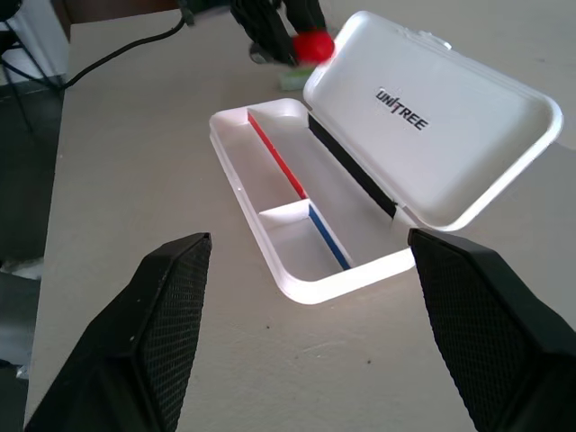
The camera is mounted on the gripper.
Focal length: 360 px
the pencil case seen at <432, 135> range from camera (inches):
9
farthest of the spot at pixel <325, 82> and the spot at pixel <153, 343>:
spot at pixel <325, 82>
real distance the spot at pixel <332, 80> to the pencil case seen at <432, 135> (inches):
5
